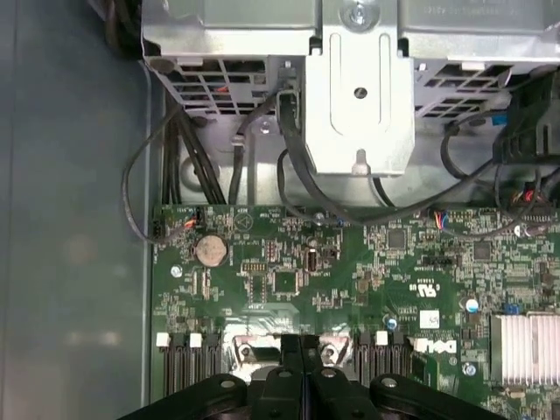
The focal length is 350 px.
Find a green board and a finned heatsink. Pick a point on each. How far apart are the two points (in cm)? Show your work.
Green board: pixel (356, 286), depth ≈ 23.0 cm
Finned heatsink: pixel (526, 341), depth ≈ 22.0 cm
Difference in the image plane ≈ 11.2 cm
Depth difference = 23.0 − 22.0 = 1.0 cm
Total distance = √(difference in the image plane² + depth difference²) = √(11.2² + 1.0²) = 11.2 cm
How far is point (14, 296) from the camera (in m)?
0.102
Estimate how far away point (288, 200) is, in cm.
23.7
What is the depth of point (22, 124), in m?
0.110
